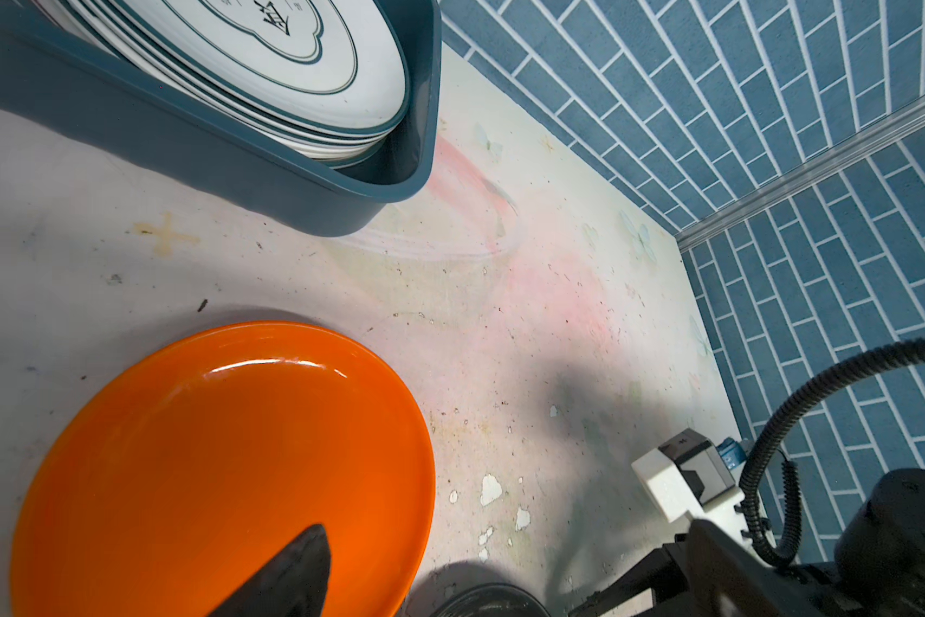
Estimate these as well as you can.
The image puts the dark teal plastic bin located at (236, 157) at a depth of six inches.
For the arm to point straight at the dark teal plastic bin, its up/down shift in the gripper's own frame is three inches up.
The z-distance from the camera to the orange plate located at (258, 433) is seven inches.
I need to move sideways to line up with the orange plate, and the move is five inches to the left.
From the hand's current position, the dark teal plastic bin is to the left.
